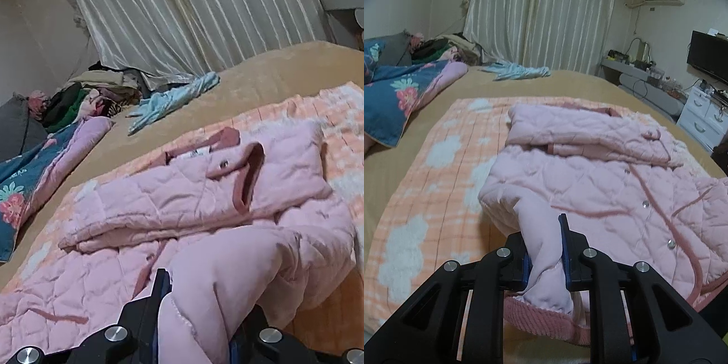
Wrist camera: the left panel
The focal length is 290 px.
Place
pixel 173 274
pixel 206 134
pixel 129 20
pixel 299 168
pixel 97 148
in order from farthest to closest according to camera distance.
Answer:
pixel 129 20, pixel 97 148, pixel 206 134, pixel 299 168, pixel 173 274

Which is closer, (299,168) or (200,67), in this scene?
(299,168)

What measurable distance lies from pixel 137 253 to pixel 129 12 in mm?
2785

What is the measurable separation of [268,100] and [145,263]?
0.66 m

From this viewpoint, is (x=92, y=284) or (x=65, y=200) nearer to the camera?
(x=92, y=284)

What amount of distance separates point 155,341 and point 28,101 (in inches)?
102.50

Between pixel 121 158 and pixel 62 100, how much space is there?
1524 mm

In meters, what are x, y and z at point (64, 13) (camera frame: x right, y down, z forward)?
(-1.318, -1.908, 2.640)

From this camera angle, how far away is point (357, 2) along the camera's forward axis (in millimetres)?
1592

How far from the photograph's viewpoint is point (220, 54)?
267.4cm

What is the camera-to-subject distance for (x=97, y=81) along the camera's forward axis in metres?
2.38

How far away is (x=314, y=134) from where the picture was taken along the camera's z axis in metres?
0.43

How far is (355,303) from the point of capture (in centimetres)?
22.5

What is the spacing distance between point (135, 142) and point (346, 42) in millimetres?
2512

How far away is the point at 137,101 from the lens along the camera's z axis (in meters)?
2.67

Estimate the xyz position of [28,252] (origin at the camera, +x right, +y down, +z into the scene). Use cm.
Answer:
(-46.9, 20.3, 76.8)

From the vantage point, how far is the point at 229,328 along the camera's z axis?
0.08 metres

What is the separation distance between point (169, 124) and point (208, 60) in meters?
1.88

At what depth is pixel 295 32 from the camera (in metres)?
2.42

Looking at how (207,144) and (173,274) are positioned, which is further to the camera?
(207,144)

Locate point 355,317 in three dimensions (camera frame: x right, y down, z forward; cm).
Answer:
(16.2, 12.4, 21.2)

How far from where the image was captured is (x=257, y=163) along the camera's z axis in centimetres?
43.3

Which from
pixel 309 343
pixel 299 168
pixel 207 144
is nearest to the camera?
pixel 309 343
